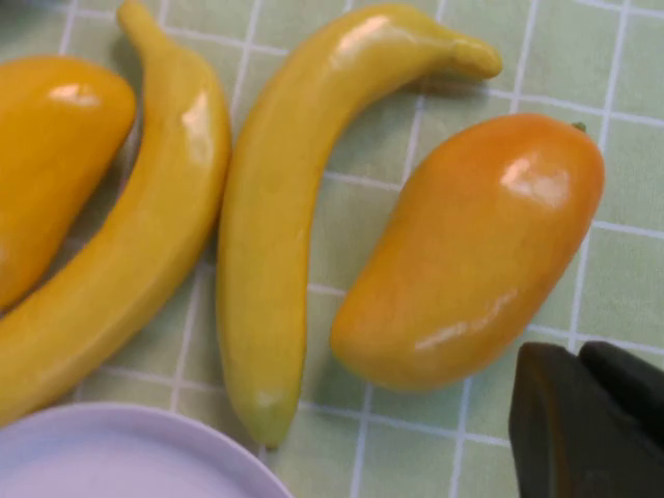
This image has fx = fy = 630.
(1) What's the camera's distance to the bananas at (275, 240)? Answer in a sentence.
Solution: As far as I can tell, the bananas at (275, 240) is 9 inches from the camera.
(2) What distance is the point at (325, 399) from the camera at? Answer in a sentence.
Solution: The distance from the camera to the point at (325, 399) is 10 inches.
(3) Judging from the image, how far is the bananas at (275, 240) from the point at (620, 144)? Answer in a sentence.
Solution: Measured point to point, the bananas at (275, 240) and the point at (620, 144) are 6 inches apart.
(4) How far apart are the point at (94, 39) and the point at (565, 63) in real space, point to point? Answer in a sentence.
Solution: The vector from the point at (94, 39) to the point at (565, 63) has a length of 8 inches.
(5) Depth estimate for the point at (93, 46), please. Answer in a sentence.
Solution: The camera sees the point at (93, 46) at a depth of 11 inches.
